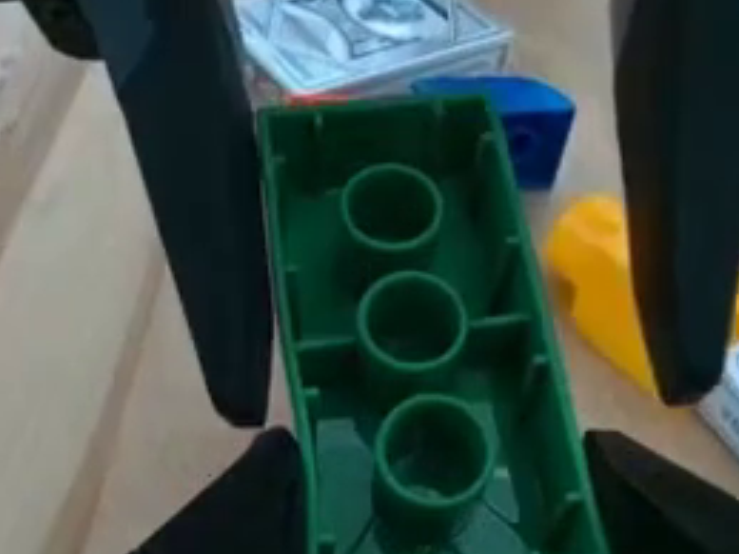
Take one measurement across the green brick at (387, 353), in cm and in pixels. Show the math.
Actual span ≈ 3.1 cm
Opposite edges: (286, 365), (553, 336)
Span in the image = √((553 − 286)² + (365 − 336)²) = 269 px
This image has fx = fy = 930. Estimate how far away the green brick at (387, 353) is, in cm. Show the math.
Depth = focal length × actual span ÷ span in the image = 930 × 3.1 ÷ 269 = 10.7 cm
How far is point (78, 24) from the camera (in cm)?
13.1
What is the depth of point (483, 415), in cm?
11.0
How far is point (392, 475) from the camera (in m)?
0.108
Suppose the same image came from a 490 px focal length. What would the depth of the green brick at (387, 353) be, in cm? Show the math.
Depth = focal length × actual span ÷ span in the image = 490 × 3.1 ÷ 269 = 5.6 cm
